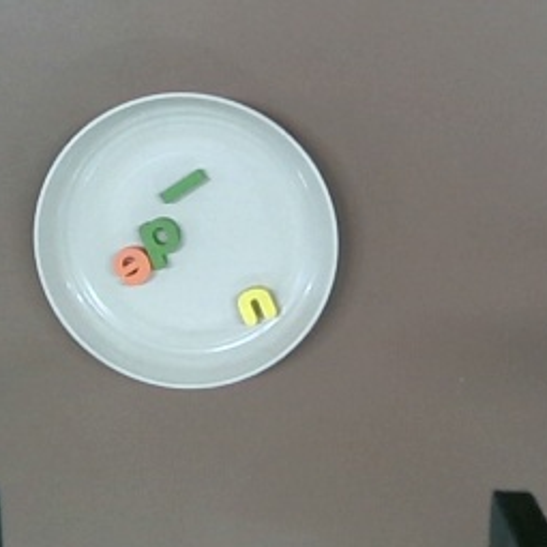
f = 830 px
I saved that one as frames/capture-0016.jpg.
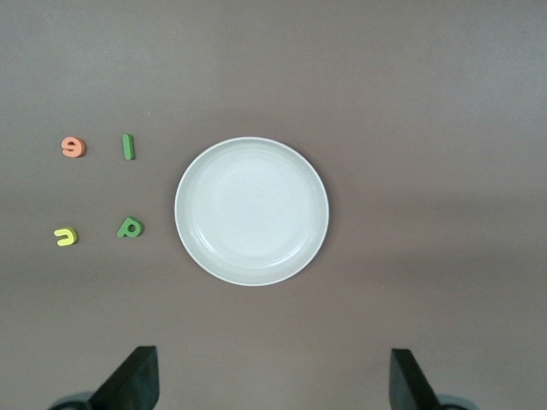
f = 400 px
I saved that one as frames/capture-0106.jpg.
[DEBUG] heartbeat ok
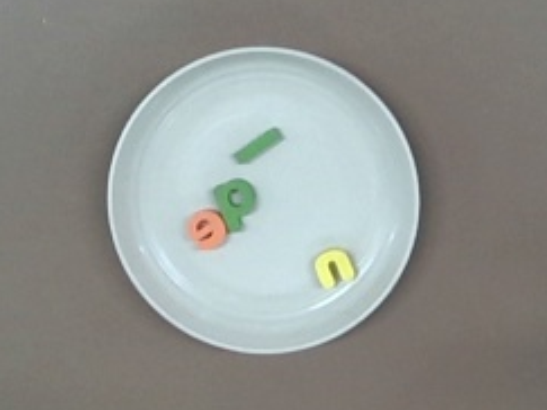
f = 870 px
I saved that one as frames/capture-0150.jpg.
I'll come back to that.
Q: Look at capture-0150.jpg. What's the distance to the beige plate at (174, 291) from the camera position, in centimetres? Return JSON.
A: {"estimate_cm": 58.2}
